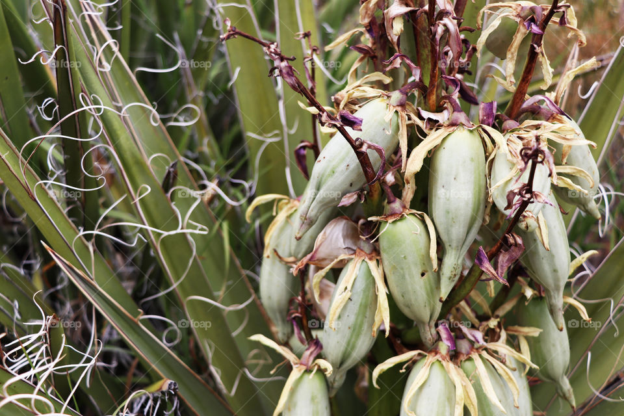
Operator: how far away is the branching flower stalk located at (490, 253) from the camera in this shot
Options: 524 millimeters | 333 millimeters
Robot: 524 millimeters
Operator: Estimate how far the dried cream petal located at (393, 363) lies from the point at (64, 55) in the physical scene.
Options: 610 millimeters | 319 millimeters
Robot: 319 millimeters
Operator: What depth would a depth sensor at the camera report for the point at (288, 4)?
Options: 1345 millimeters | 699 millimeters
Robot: 699 millimeters
